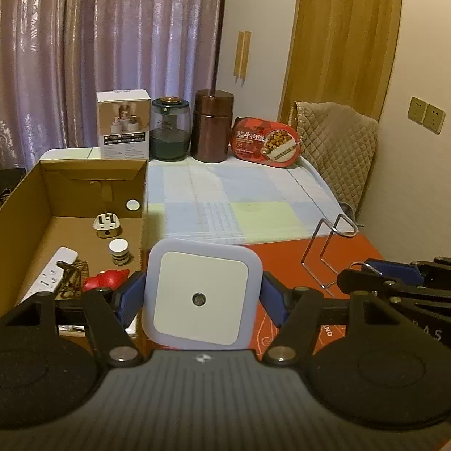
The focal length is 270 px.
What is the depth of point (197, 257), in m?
0.141
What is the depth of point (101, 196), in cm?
47.8
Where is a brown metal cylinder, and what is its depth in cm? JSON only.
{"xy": [212, 125], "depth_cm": 70.1}
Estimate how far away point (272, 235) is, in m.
0.523
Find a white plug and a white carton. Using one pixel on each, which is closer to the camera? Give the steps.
White plug: at (106, 225), depth: about 46.4 cm
White carton: at (122, 129), depth: about 63.2 cm
Depths: 46.4 < 63.2
Closer: white plug
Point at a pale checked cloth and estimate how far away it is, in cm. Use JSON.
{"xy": [239, 201], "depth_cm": 60.6}
